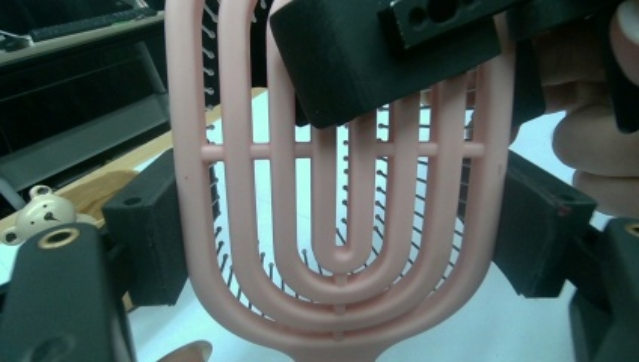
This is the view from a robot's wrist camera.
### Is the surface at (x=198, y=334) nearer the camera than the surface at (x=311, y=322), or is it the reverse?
the surface at (x=311, y=322)

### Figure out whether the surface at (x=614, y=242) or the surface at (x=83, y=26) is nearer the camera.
the surface at (x=614, y=242)

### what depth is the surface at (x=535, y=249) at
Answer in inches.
2.9 in

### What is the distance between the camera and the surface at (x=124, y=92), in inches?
63.2 in

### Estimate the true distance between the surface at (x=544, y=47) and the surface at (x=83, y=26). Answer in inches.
61.9 in

